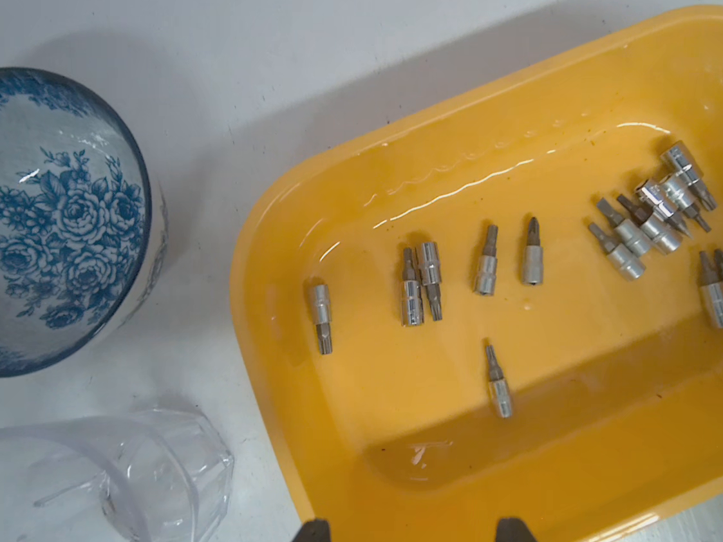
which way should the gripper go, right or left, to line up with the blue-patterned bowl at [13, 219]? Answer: left
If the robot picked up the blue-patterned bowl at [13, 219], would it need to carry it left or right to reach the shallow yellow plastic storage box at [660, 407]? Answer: right
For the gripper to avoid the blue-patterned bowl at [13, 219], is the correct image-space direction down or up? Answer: down
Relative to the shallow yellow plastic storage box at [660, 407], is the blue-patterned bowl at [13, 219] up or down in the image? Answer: up
